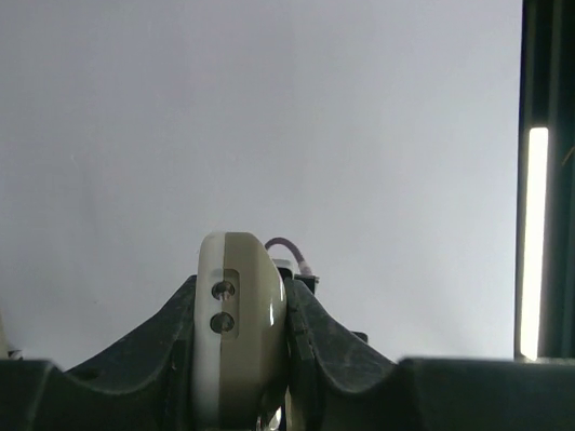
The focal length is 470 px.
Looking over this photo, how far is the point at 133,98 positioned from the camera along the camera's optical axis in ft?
2.318

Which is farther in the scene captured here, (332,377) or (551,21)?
(551,21)

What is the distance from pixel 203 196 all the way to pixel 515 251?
616 millimetres

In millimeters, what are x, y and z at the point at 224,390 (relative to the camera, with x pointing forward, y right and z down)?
(94, -13, 36)

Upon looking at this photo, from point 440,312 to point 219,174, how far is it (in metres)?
0.502

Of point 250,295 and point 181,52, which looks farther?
point 181,52

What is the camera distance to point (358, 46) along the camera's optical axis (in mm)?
795

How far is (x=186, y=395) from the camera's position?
0.091 metres

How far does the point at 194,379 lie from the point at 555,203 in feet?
8.573

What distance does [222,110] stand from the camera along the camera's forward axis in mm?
750

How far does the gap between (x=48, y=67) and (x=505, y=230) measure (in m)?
0.849

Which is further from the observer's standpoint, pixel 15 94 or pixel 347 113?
pixel 347 113

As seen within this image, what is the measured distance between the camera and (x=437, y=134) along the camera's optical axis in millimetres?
858

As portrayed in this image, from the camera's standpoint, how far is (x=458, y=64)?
2.777ft

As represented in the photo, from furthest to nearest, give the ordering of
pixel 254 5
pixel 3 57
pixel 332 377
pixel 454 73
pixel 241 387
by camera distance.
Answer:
pixel 454 73
pixel 254 5
pixel 3 57
pixel 241 387
pixel 332 377

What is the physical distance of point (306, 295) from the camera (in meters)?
0.123

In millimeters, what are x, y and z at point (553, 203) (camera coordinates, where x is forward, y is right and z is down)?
(2356, 1282, -55)

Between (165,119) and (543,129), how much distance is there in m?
2.215

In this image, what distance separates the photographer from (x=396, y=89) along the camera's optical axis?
0.824 meters

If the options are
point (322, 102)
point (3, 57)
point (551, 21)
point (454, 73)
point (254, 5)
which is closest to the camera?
point (3, 57)

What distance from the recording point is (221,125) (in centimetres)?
75.3

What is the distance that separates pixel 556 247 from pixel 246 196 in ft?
6.847

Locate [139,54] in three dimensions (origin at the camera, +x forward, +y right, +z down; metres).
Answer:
(0.701, -0.226, -0.245)
